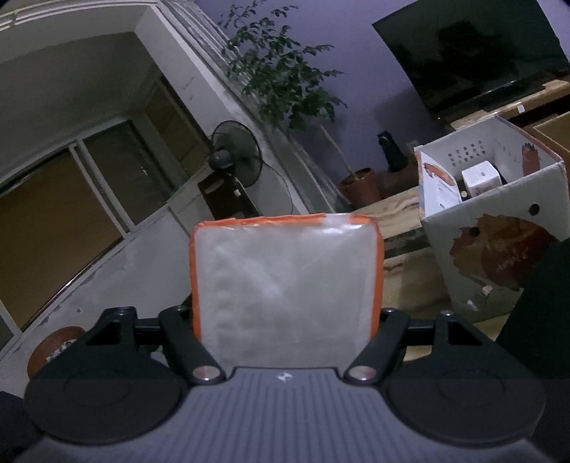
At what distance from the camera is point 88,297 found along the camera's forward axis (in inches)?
77.82

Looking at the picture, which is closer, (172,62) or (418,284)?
(418,284)

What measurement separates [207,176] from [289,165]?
2.750 ft

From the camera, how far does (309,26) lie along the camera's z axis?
56.35 inches

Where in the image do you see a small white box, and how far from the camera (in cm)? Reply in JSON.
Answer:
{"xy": [481, 176], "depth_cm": 41.6}

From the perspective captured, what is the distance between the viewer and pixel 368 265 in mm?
86

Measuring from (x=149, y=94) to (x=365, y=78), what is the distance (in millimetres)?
2582

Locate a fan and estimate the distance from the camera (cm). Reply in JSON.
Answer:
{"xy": [233, 156], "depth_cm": 163.5}

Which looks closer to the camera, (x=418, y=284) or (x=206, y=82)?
(x=418, y=284)

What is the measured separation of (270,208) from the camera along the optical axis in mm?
1891

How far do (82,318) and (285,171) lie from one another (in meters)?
2.275

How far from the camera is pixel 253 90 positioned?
1480mm

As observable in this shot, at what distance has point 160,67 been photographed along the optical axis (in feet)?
5.331

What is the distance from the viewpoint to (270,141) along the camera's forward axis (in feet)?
5.822

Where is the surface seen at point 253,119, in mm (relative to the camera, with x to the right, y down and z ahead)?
(-236, -802, 1747)

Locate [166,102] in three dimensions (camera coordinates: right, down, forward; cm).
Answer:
(-142.1, -154.7, 264.1)

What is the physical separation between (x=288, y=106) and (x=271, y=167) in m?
0.528

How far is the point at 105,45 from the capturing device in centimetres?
159.3

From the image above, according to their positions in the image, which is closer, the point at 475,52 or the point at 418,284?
the point at 418,284

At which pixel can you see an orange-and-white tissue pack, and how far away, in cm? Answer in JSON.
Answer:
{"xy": [285, 285], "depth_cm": 8.6}
